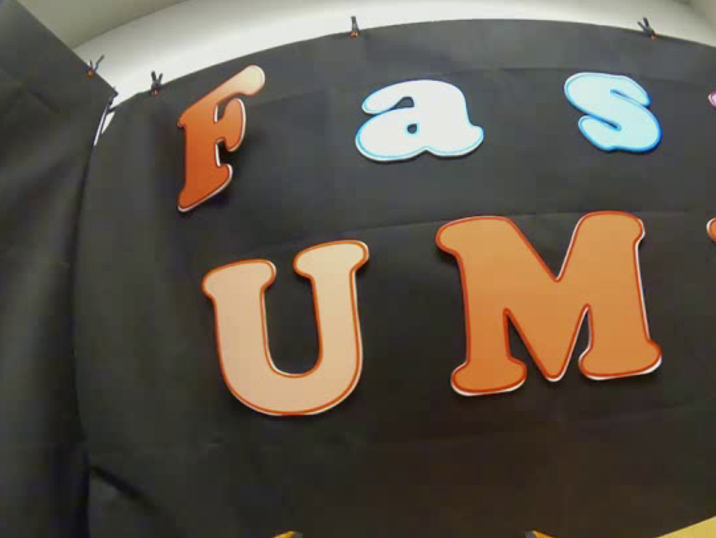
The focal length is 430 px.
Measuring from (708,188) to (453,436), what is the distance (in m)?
0.787

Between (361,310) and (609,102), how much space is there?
727 mm

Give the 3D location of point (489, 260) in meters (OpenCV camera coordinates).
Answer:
(0.214, -0.021, 0.678)

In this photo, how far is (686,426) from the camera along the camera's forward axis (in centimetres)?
54.9

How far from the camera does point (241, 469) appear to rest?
0.637 m

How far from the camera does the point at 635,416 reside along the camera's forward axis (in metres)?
0.571

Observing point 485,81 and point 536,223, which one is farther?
point 485,81

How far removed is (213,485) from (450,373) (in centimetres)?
47.6

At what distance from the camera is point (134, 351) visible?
0.702 metres

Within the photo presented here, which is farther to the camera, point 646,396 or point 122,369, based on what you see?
point 122,369

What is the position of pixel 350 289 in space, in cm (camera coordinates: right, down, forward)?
(-1.3, 3.8, 70.6)

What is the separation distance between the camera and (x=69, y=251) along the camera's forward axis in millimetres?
740

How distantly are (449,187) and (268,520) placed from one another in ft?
2.435

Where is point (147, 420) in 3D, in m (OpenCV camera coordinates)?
(-0.391, 0.285, 0.654)

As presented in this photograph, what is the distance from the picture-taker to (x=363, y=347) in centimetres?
67.6

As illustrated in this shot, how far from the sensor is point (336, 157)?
785 mm

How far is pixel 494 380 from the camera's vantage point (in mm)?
624

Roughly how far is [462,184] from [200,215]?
1.649 ft

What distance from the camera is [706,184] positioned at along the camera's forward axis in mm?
660

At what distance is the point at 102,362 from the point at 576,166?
974 millimetres
